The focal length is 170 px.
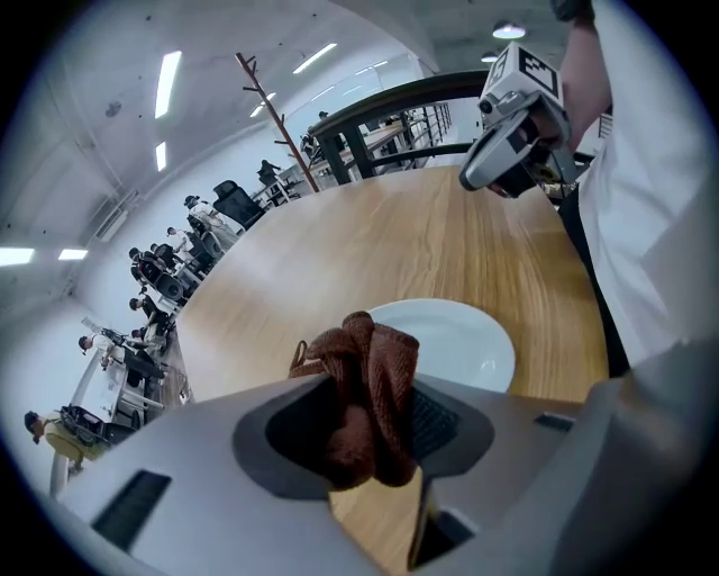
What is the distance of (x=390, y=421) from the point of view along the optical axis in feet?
0.273

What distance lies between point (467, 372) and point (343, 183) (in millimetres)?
804

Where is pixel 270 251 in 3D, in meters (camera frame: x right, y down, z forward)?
(-0.260, -0.107, 0.450)

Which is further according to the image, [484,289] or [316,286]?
[316,286]

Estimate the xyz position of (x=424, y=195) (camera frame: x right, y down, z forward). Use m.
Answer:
(0.147, -0.215, 0.348)

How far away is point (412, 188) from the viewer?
0.386m

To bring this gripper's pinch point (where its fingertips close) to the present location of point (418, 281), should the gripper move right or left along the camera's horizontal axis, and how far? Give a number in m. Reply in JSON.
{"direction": "right", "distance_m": 0.070}

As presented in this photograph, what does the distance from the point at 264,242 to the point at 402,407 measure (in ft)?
2.000

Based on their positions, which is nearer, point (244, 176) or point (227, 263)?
point (227, 263)

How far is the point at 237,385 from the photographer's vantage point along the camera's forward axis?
0.211 metres

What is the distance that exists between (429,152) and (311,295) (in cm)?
62.3

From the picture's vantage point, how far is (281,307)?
27.6 cm

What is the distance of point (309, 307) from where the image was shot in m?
0.255

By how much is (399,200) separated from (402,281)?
0.244 m

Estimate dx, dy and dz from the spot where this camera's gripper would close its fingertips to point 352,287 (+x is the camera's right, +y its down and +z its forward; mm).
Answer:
(-20, -55, 141)

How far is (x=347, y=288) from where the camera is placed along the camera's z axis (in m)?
0.253

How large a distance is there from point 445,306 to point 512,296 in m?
0.085

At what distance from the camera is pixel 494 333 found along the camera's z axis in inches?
5.40

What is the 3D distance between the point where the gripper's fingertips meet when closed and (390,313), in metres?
0.090

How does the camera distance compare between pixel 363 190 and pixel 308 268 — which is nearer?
pixel 308 268

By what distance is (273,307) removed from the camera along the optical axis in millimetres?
284

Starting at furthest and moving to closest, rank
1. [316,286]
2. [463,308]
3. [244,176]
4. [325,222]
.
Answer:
[244,176] > [325,222] > [316,286] > [463,308]

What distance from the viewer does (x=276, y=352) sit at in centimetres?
22.3

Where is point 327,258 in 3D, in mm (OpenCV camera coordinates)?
(-63, -59, 320)

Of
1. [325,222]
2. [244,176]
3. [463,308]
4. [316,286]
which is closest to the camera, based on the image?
[463,308]

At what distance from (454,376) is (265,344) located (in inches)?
10.23
